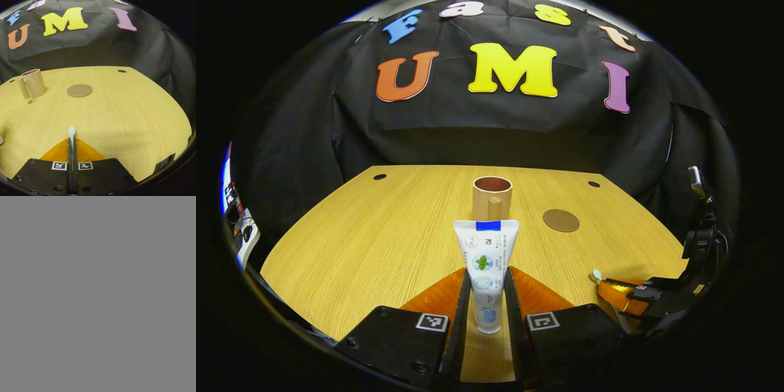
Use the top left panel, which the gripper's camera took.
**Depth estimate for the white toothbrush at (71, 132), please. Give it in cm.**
15.0

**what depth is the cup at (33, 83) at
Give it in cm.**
23.4

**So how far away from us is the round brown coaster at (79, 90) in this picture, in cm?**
32.1

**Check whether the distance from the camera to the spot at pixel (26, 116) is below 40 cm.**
yes

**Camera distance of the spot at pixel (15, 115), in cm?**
17.8

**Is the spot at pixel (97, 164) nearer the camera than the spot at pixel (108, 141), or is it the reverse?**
spot at pixel (97, 164)

